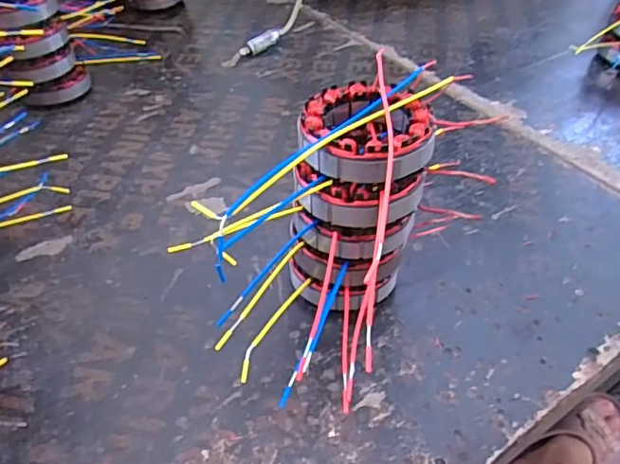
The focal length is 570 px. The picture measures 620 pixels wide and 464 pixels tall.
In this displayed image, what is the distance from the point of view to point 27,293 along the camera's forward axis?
460 millimetres

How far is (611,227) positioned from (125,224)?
1.457ft

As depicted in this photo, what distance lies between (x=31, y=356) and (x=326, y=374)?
21.6 centimetres

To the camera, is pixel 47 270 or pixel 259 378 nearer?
pixel 259 378

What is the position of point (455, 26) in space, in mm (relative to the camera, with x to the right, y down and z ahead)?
(215, -304, 835)

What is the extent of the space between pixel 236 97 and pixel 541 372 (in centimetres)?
46.4

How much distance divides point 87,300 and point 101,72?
392 millimetres

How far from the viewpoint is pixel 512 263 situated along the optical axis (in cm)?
48.3

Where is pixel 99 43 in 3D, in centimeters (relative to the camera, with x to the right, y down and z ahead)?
(-28.3, -25.4, 75.9)

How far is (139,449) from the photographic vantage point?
0.36 metres

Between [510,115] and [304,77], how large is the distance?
0.837 ft

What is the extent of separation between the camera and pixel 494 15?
0.87 m

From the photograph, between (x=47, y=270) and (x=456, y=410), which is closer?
(x=456, y=410)

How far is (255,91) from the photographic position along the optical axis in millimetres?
696

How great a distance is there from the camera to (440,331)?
43.3 centimetres

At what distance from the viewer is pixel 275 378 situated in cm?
40.3

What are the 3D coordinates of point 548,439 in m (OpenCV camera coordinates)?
(0.292, 0.255, 0.695)

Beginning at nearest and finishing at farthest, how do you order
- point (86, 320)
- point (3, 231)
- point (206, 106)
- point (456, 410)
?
point (456, 410) < point (86, 320) < point (3, 231) < point (206, 106)

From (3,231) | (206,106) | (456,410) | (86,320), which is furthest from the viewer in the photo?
(206,106)

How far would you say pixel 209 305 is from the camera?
0.45m

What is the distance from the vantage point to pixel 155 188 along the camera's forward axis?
0.56m

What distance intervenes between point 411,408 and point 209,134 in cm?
37.9

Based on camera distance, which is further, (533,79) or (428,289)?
(533,79)
